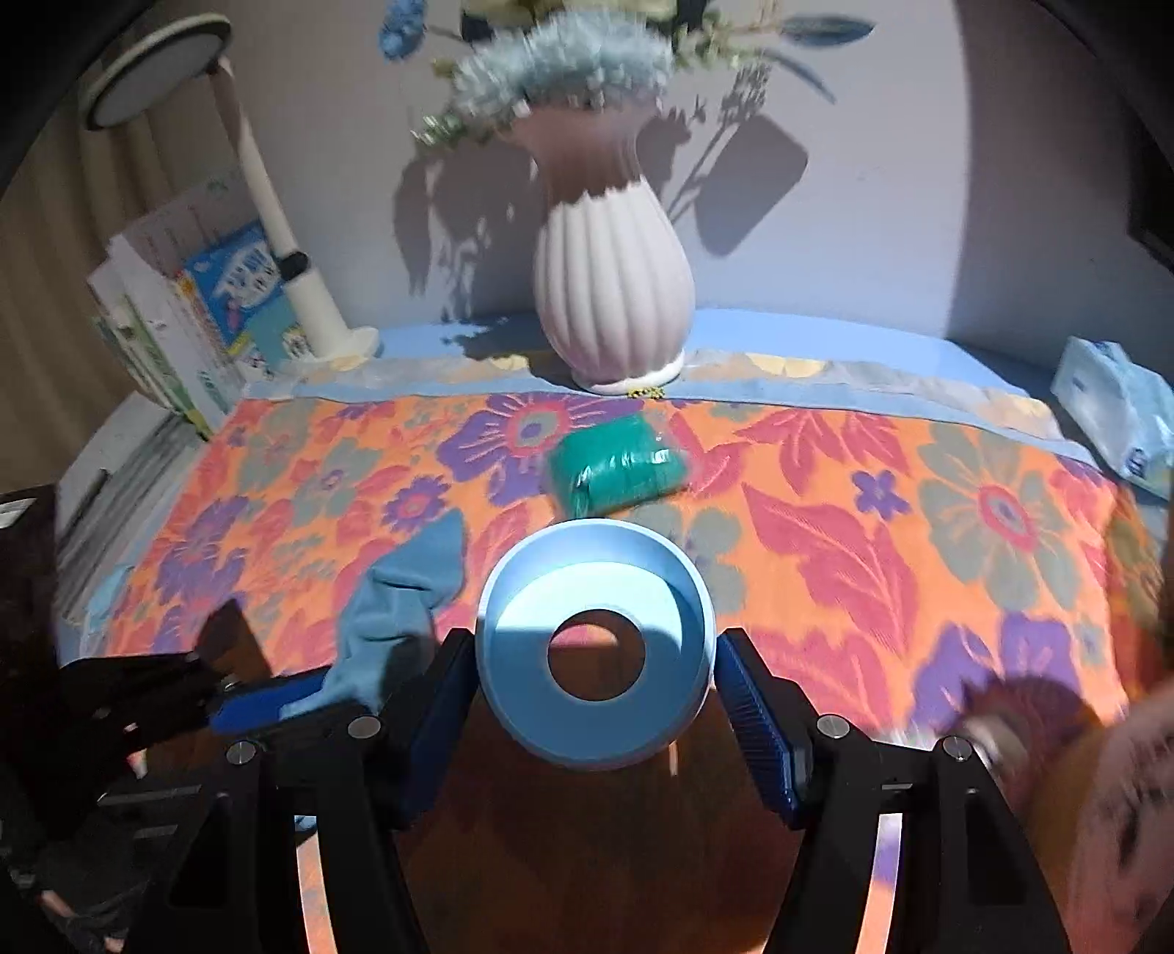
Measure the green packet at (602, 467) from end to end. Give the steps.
Physical size ≈ 5.6 cm
Endpoints: (548, 485), (674, 445)
Size in pixels = √((674 − 548)² + (485 − 445)²) = 132 px
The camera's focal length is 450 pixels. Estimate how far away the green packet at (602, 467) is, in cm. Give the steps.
Depth = focal length × physical size ÷ size in pixels = 450 × 5.6 ÷ 132 = 19.1 cm
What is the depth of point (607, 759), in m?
0.10
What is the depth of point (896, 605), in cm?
13.9
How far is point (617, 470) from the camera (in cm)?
18.0
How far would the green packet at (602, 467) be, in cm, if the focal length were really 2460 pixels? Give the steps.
Depth = focal length × physical size ÷ size in pixels = 2460 × 5.6 ÷ 132 = 104.4 cm
